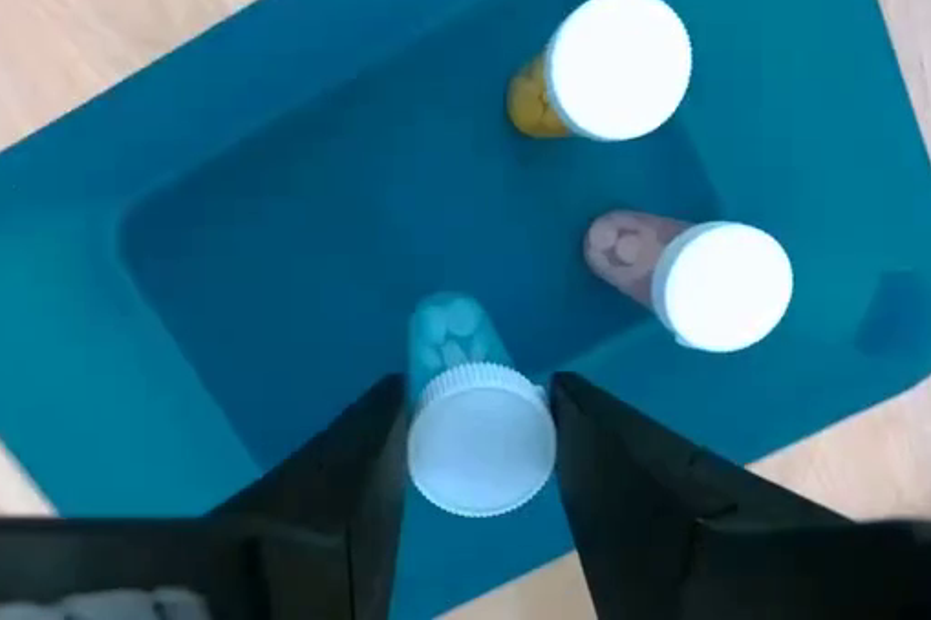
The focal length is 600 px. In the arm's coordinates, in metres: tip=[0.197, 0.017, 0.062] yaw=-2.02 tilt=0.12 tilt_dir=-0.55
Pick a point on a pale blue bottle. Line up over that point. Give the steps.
Pale blue bottle: pixel (469, 410)
Spot straight below the gripper: (475, 394)
Offset right in the image ≈ -0.003 m
Offset up in the image ≈ 0.001 m
Image right, in the arm's axes = (cos(yaw), sin(yaw)) = (cos(-2.02), sin(-2.02)) = (-0.434, -0.901)
Image up, in the arm's axes = (-sin(yaw), cos(yaw)) = (0.901, -0.434)
Move = offset right * image right + offset up * image up = -0.003 * (-0.434, -0.901) + 0.001 * (0.901, -0.434) = (0.002, 0.002) m
Goal = tip + move = (0.197, 0.017) + (0.002, 0.002) = (0.199, 0.019) m
Distance to move = sqrt(0.002^2 + 0.002^2) = 0.003 m
Lined up already (within 0.02 m)? 0.003 < 0.02, so yes
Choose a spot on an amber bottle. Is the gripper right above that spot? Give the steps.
Amber bottle: pixel (599, 72)
Spot straight below the gripper: (475, 394)
Offset right in the image ≈ 0.021 m
Offset up in the image ≈ 0.057 m
Image right, in the arm's axes = (cos(yaw), sin(yaw)) = (cos(-2.02), sin(-2.02)) = (-0.434, -0.901)
Image up, in the arm's axes = (-sin(yaw), cos(yaw)) = (0.901, -0.434)
Move = offset right * image right + offset up * image up = 0.021 * (-0.434, -0.901) + 0.057 * (0.901, -0.434) = (0.042, -0.044) m
Goal = tip + move = (0.197, 0.017) + (0.042, -0.044) = (0.239, -0.027) m
Distance to move = sqrt(0.042^2 + (-0.044)^2) = 0.061 m
Lined up (within 0.02 m)? 0.061 >= 0.02, so no
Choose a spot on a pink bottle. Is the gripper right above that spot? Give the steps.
Pink bottle: pixel (690, 277)
Spot straight below the gripper: (475, 394)
Offset right in the image ≈ 0.041 m
Offset up in the image ≈ 0.020 m
Image right, in the arm's axes = (cos(yaw), sin(yaw)) = (cos(-2.02), sin(-2.02)) = (-0.434, -0.901)
Image up, in the arm's axes = (-sin(yaw), cos(yaw)) = (0.901, -0.434)
Move = offset right * image right + offset up * image up = 0.041 * (-0.434, -0.901) + 0.020 * (0.901, -0.434) = (0.000, -0.046) m
Goal = tip + move = (0.197, 0.017) + (0.000, -0.046) = (0.197, -0.029) m
Distance to move = sqrt(0.000^2 + (-0.046)^2) = 0.046 m
Lined up (within 0.02 m)? 0.046 >= 0.02, so no
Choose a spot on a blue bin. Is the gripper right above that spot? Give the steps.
Blue bin: pixel (52, 310)
Spot straight below the gripper: (475, 394)
Offset right in the image ≈ -0.099 m
Offset up in the image ≈ 0.005 m
Image right, in the arm's axes = (cos(yaw), sin(yaw)) = (cos(-2.02), sin(-2.02)) = (-0.434, -0.901)
Image up, in the arm's axes = (-sin(yaw), cos(yaw)) = (0.901, -0.434)
Move = offset right * image right + offset up * image up = -0.099 * (-0.434, -0.901) + 0.005 * (0.901, -0.434) = (0.047, 0.087) m
Goal = tip + move = (0.197, 0.017) + (0.047, 0.087) = (0.244, 0.104) m
Distance to move = sqrt(0.047^2 + 0.087^2) = 0.099 m
Lined up (within 0.02 m)? 0.099 >= 0.02, so no
